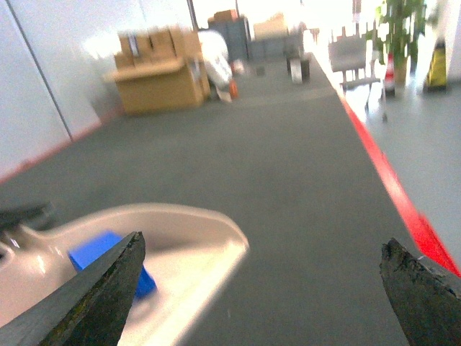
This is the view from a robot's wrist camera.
end effector lateral offset to the tray at pixel <179, 223> (mm; count right as positive): -67
depth to the tray at pixel <179, 223> (mm): 286
